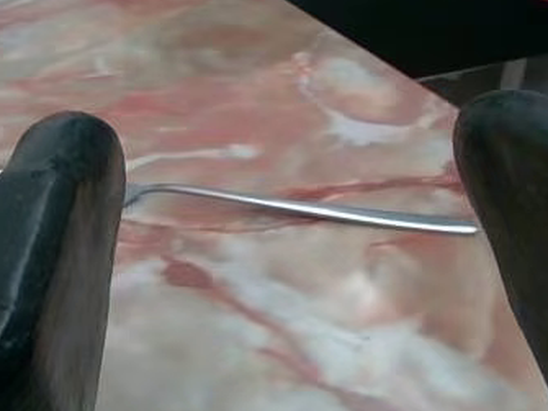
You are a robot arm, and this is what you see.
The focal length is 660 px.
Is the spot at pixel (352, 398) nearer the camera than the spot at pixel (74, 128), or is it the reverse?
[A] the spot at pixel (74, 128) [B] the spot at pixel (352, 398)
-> A
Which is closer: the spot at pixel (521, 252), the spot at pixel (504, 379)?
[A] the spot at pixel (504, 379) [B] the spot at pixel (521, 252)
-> B
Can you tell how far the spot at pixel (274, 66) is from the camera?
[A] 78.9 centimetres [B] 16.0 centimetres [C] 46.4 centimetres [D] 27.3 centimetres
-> C
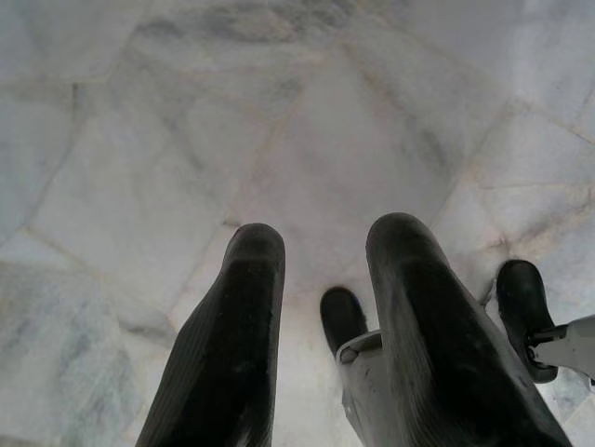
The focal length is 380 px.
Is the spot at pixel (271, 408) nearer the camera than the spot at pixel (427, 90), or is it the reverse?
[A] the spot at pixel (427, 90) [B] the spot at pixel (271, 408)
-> B
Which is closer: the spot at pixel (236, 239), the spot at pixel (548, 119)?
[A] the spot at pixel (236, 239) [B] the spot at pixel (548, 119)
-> A
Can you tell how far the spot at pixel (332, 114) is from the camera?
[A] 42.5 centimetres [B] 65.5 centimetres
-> B
